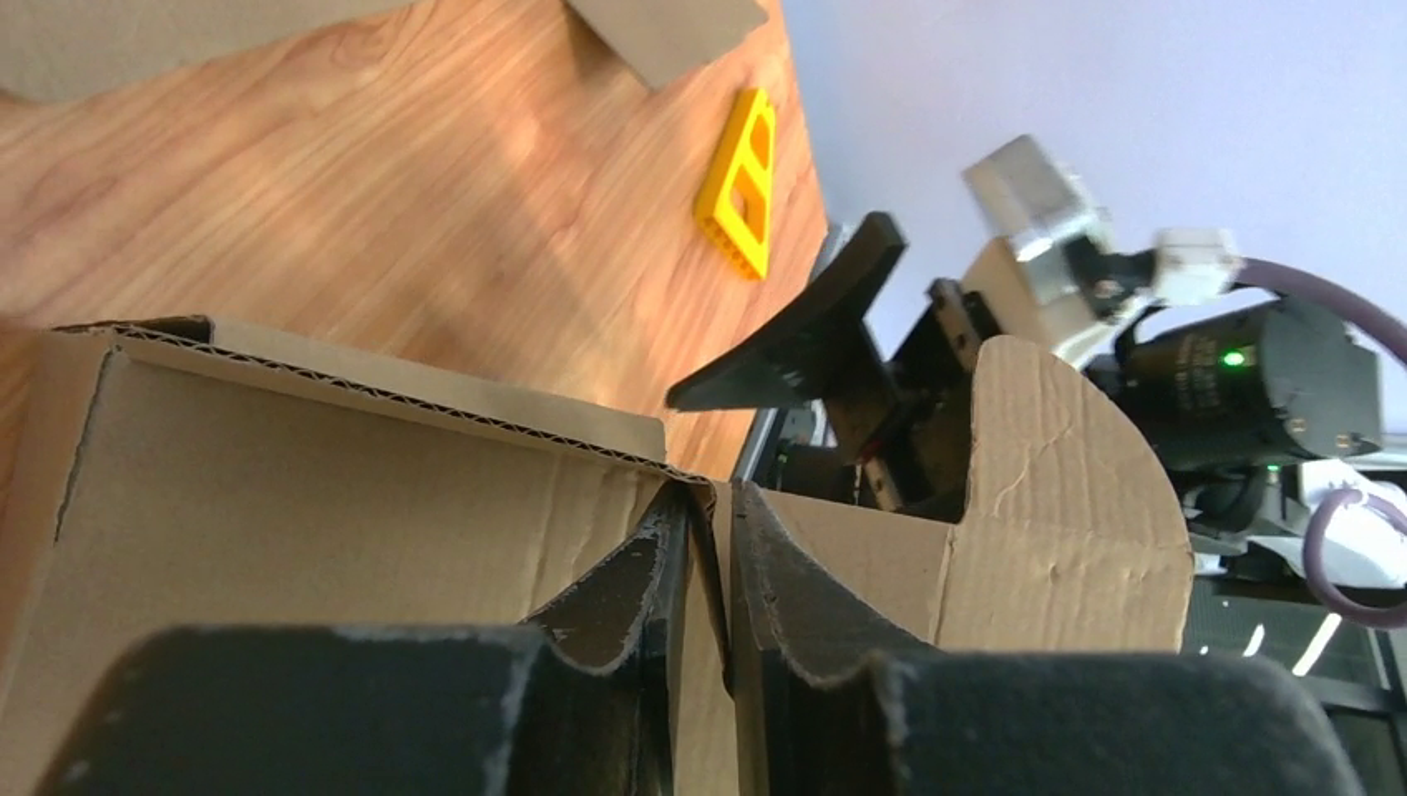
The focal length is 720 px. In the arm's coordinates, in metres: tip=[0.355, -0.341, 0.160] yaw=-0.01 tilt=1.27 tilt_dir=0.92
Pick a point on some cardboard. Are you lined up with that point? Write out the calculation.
Cardboard: at (80, 48)
Going straight down, the gripper lands at: (270, 450)
Error right in the image ≈ -0.049 m
Error up in the image ≈ 0.100 m
Image right, in the arm's axes = (cos(yaw), sin(yaw)) = (cos(-0.01), sin(-0.01)) = (1.000, -0.010)
Image up, in the arm's axes = (-sin(yaw), cos(yaw)) = (0.010, 1.000)
Move = error right × image right + error up × image up = -0.049 × (1.000, -0.010) + 0.100 × (0.010, 1.000) = (-0.048, 0.100) m
New position = tip + move = (0.355, -0.341) + (-0.048, 0.100) = (0.307, -0.241) m
Length of the move = √((-0.048)² + 0.100²) = 0.111 m
Lined up (within 0.02 m)? 0.111 ≥ 0.02, so no
